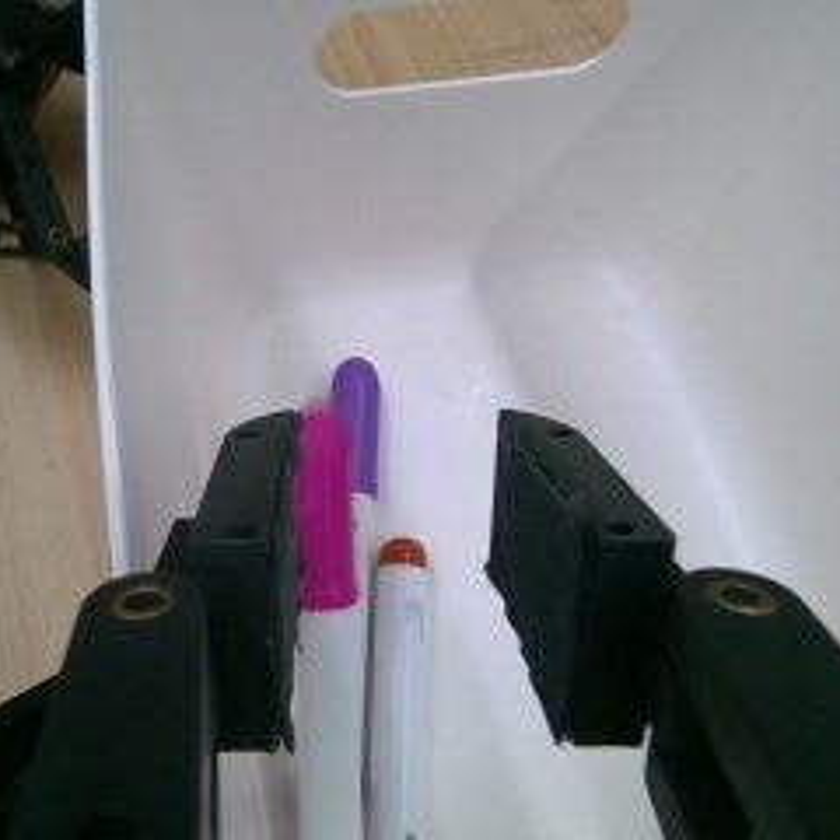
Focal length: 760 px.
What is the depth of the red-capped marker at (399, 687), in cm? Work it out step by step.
Real span ≈ 1.8 cm
Edge pixels: (368, 686), (431, 689)
Apparent span = √((431 - 368)² + (689 - 686)²) = 63 px
Distance = focal length × real span / apparent span = 760 × 1.8 / 63 = 21.7 cm
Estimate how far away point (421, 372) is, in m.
0.263
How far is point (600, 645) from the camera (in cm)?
7.3
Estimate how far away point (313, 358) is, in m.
0.262
